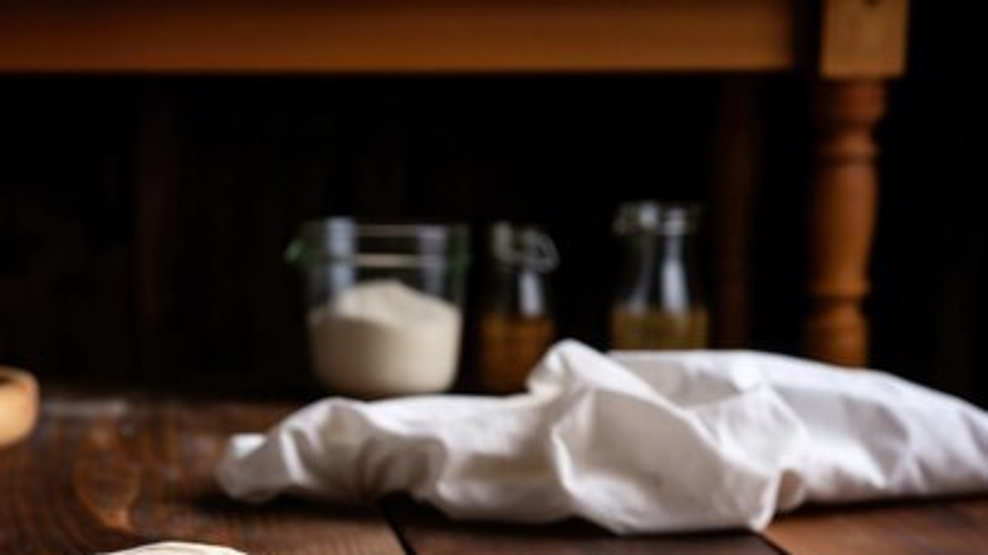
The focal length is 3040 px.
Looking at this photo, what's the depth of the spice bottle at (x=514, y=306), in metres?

2.13

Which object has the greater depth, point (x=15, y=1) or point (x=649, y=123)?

point (x=649, y=123)

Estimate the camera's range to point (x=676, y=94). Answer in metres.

2.32

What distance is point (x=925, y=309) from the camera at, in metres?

2.23

